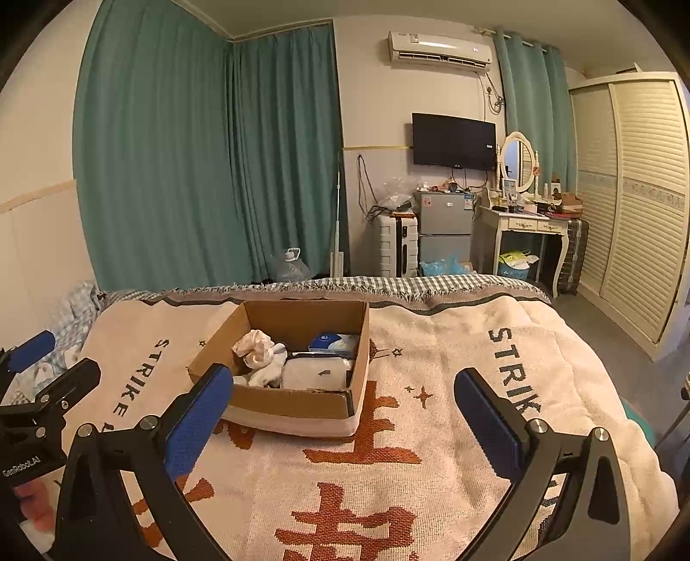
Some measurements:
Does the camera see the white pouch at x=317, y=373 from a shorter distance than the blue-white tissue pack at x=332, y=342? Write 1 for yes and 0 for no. 1
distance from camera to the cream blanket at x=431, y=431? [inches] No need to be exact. 12 in or so.
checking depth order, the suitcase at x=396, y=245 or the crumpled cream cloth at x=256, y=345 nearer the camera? I'd say the crumpled cream cloth.
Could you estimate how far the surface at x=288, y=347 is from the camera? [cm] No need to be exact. Looks like 47 cm.
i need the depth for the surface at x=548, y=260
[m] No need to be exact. 1.87 m, roughly.
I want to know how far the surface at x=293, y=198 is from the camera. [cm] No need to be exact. The depth is 214 cm.
